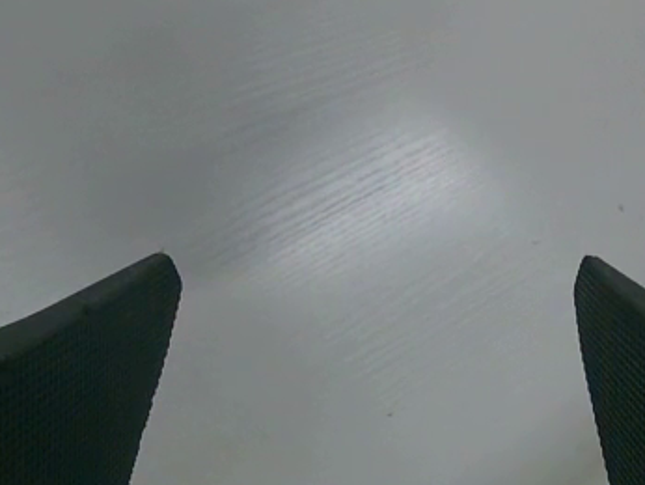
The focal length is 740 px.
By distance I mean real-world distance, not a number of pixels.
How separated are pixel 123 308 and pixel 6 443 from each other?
36mm

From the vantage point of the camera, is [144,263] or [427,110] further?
[427,110]

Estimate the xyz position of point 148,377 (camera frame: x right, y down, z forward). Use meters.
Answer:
(-0.032, 0.025, 0.141)

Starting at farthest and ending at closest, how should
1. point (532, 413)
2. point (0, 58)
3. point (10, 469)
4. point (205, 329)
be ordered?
point (532, 413) → point (205, 329) → point (0, 58) → point (10, 469)

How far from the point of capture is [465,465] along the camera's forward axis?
39.4 cm

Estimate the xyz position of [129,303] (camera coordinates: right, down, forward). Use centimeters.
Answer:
(-3.2, 1.0, 12.9)

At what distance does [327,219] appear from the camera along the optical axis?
31.0cm

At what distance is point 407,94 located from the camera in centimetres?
31.1

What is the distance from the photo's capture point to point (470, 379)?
379 mm

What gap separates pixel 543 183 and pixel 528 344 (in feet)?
0.29

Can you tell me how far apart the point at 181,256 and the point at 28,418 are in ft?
0.62

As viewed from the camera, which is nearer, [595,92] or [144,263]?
[144,263]

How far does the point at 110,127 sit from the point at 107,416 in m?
0.16

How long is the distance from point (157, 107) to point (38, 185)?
0.05 metres

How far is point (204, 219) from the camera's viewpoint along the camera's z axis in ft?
0.93

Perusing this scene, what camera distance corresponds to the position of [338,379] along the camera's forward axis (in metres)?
0.34

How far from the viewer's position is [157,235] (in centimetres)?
27.7

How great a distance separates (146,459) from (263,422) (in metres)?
0.05

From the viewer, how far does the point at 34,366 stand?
98 mm

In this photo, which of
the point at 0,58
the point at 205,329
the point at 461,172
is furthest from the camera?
the point at 461,172

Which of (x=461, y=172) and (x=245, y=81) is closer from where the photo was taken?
(x=245, y=81)

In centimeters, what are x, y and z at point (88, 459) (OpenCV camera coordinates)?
(-3.4, 3.2, 11.5)

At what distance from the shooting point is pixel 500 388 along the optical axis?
392mm
